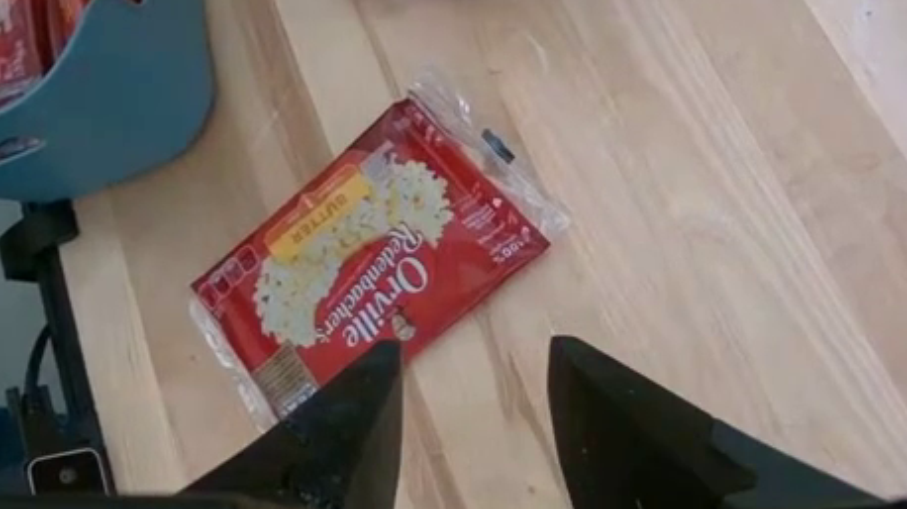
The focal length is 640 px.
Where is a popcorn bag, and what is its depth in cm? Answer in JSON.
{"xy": [404, 232], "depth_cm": 31.0}
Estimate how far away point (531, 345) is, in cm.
29.9
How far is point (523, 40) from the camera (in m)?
0.323
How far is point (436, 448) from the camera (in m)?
0.304
